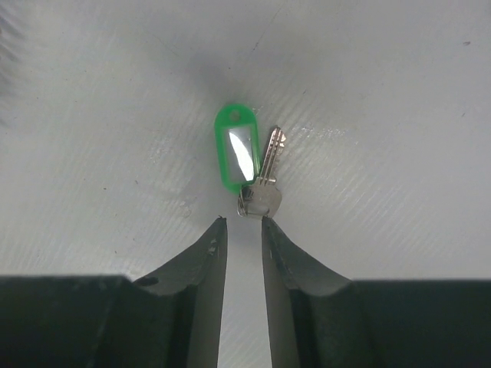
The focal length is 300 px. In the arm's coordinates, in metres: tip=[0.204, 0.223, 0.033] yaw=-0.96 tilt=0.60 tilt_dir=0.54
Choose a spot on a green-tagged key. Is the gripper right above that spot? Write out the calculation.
Green-tagged key: at (235, 124)
Where the gripper would land: (242, 208)
Offset right in the image: about -0.003 m
Offset up in the image: about 0.047 m
Image right, in the arm's axes = (cos(yaw), sin(yaw)) = (cos(-0.96), sin(-0.96)) = (0.574, -0.819)
Image up, in the arm's axes = (-sin(yaw), cos(yaw)) = (0.819, 0.574)
Move = offset right * image right + offset up * image up = -0.003 * (0.574, -0.819) + 0.047 * (0.819, 0.574) = (0.037, 0.029) m
Target = tip + move = (0.204, 0.223) + (0.037, 0.029) = (0.241, 0.252) m
Length of the move = sqrt(0.037^2 + 0.029^2) = 0.047 m
Lined up (within 0.02 m)? 0.047 >= 0.02, so no
